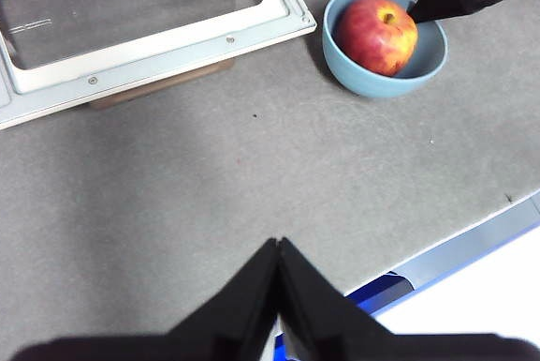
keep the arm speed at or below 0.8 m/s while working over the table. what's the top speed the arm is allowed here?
0.8 m/s

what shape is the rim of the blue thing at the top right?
round

Determine how far the end effector tips are from the apple seen at (x=375, y=23). Answer in a sentence.
The gap between the jaw tips and the apple seen at (x=375, y=23) is about 0.324m.

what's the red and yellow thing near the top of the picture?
it's an apple.

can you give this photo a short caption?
A red and yellow apple sits in a blue bowl on a grey surface, with a black gripper at the edge of the view.

